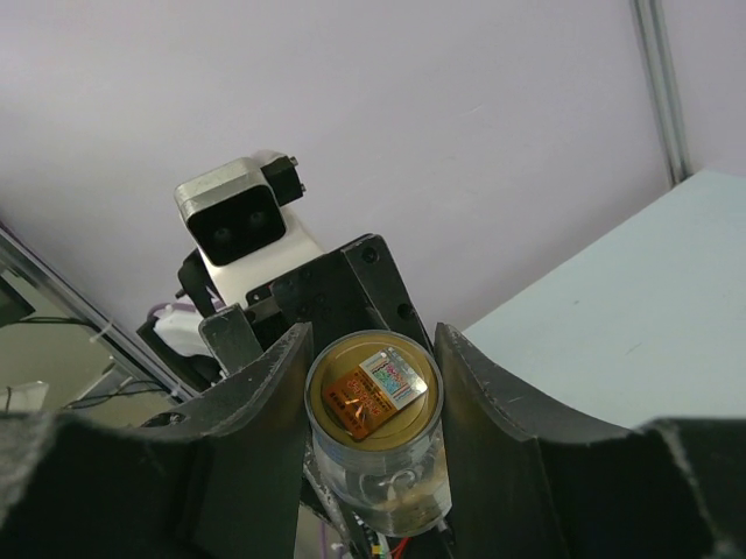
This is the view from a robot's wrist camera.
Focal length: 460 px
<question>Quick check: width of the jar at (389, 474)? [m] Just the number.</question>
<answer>0.036</answer>
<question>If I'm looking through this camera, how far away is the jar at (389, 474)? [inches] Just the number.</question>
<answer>5.4</answer>
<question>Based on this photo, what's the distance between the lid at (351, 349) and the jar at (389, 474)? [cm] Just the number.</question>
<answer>3.9</answer>
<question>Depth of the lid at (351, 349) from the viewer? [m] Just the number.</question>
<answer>0.139</answer>
